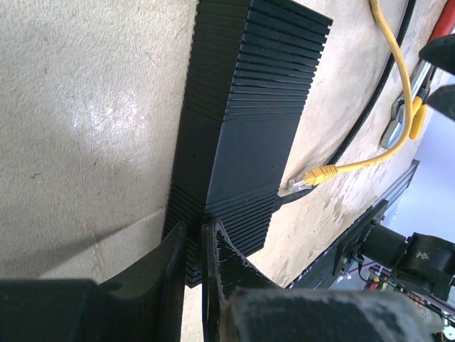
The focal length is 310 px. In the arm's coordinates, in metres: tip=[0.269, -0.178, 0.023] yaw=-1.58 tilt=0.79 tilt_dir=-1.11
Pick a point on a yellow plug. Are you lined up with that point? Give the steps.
Yellow plug: pixel (320, 172)
Where the gripper would land if lowered straight down: (198, 223)
Gap right in the image ≈ 0.153 m
Gap up in the image ≈ -0.036 m, ignoring height (the point only appears above the landing spot because of the viewpoint)
Image right, in the arm's axes = (cos(yaw), sin(yaw)) = (cos(-1.58), sin(-1.58)) = (-0.009, -1.000)
Image up, in the arm's axes = (-sin(yaw), cos(yaw)) = (1.000, -0.009)
Move = gap right · image right + gap up · image up = 0.153 · (-0.009, -1.000) + (-0.036) · (1.000, -0.009) = (-0.037, -0.153) m
Target = tip + move = (0.269, -0.178) + (-0.037, -0.153) = (0.232, -0.331) m
Distance to move = √((-0.037)² + (-0.153)²) = 0.157 m
Lined up (within 0.02 m)? 0.157 ≥ 0.02, so no
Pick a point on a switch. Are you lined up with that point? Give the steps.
Switch: pixel (243, 128)
Where the gripper would land if lowered straight down: (198, 223)
Gap right in the image ≈ 0.023 m
Gap up in the image ≈ 0.045 m
Image right, in the arm's axes = (cos(yaw), sin(yaw)) = (cos(-1.58), sin(-1.58)) = (-0.009, -1.000)
Image up, in the arm's axes = (-sin(yaw), cos(yaw)) = (1.000, -0.009)
Move = gap right · image right + gap up · image up = 0.023 · (-0.009, -1.000) + 0.045 · (1.000, -0.009) = (0.045, -0.023) m
Target = tip + move = (0.269, -0.178) + (0.045, -0.023) = (0.314, -0.201) m
Distance to move = √(0.045² + (-0.023)²) = 0.051 m
Lined up (within 0.02 m)? 0.051 ≥ 0.02, so no
